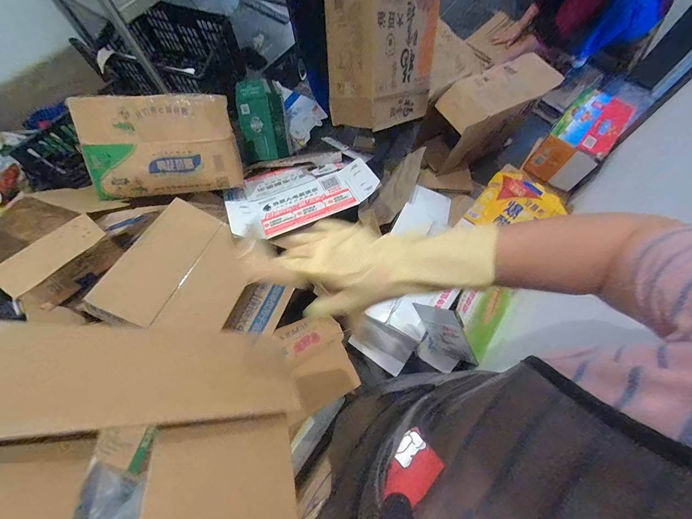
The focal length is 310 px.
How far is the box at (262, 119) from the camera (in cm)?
146.1
